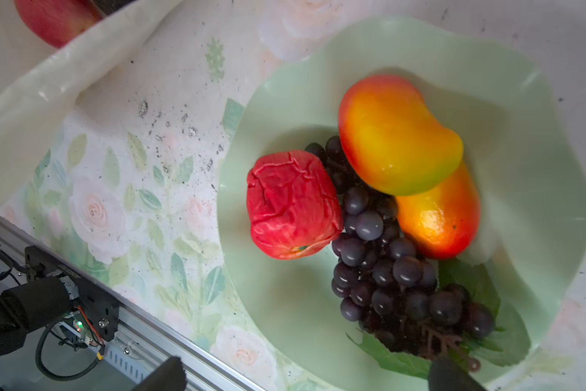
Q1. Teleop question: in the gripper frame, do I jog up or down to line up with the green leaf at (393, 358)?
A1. down

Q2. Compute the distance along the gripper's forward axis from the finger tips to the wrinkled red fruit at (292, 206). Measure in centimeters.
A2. 7.9

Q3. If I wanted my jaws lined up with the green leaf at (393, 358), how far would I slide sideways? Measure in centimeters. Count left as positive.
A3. -5.0

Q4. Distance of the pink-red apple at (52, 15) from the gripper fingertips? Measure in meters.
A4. 0.355

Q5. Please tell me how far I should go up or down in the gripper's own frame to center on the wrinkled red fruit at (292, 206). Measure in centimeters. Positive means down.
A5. -2.9

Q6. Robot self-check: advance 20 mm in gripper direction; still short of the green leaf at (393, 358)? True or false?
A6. true

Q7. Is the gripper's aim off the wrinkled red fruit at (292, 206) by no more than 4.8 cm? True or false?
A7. true

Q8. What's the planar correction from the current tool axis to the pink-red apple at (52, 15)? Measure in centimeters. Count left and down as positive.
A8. 22.9, -14.5

